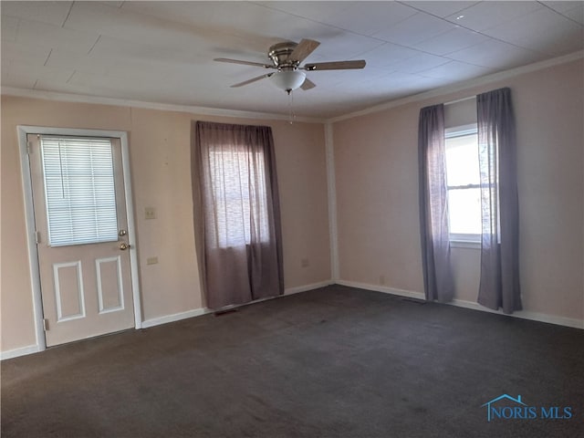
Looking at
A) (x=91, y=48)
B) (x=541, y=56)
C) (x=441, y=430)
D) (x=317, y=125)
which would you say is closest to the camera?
(x=441, y=430)

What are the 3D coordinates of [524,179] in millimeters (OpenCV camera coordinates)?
(2312, -395, 3912)

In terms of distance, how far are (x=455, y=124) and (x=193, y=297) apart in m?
3.67

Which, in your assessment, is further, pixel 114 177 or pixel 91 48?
pixel 114 177

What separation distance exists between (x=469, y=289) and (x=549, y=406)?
2153 mm

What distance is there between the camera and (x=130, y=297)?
432 centimetres

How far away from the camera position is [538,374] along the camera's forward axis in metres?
2.78

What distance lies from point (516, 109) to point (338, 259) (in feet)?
10.4

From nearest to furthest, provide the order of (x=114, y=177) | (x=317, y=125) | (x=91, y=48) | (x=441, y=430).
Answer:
(x=441, y=430), (x=91, y=48), (x=114, y=177), (x=317, y=125)

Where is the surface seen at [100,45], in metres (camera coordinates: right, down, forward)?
(-1.35, -1.23, 2.77)

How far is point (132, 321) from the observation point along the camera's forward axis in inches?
171

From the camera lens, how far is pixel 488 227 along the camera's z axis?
4.11 meters

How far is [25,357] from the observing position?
365 centimetres

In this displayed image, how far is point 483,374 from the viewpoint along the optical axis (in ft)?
9.32

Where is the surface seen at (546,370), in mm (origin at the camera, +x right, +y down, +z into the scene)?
(1839, 1093, 2844)

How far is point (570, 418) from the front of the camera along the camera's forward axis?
7.37 feet

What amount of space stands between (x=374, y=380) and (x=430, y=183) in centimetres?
258

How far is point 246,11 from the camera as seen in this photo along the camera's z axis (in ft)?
7.78

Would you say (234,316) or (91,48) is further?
(234,316)

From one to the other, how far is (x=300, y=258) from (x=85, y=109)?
3.31 metres

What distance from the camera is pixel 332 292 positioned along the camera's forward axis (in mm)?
5590

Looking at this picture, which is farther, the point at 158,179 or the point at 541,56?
the point at 158,179

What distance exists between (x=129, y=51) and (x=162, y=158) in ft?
5.77
